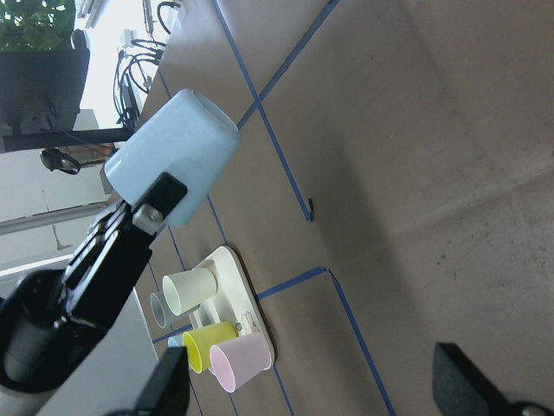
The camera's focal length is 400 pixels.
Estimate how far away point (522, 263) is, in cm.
32.1
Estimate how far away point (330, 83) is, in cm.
44.0
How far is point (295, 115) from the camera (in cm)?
49.7
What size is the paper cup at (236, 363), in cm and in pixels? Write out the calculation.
Real size ~ 10.3 cm
Edges: (214, 372), (270, 351)
Apparent size = sqrt((270 - 214)**2 + (372 - 351)**2) = 60 px
